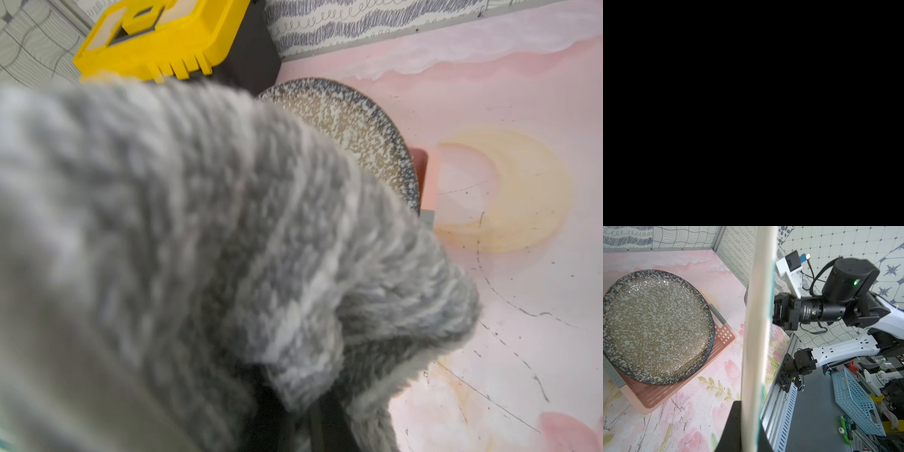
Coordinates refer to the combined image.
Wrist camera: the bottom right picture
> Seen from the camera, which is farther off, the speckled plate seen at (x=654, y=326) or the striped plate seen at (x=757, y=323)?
the speckled plate
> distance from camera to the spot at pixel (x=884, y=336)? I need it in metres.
0.451 metres
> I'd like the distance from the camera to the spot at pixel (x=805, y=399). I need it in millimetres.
604 millimetres
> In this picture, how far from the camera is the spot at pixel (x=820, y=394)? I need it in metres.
0.689 metres
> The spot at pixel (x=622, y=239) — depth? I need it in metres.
0.401 metres
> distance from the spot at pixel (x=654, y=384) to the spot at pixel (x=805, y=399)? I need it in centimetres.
58.7 centimetres
